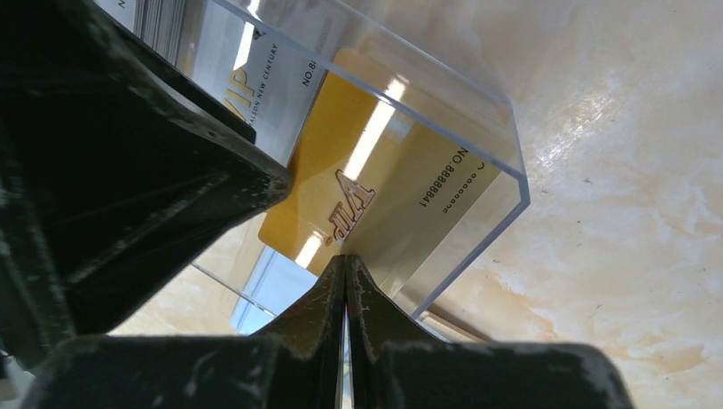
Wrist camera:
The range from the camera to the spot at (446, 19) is 13.2 cm.
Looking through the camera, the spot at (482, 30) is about 13.1 cm away.
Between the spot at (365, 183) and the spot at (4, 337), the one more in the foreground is the spot at (4, 337).
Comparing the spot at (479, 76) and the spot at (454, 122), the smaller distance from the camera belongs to the spot at (454, 122).
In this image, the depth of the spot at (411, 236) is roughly 13.5 cm.
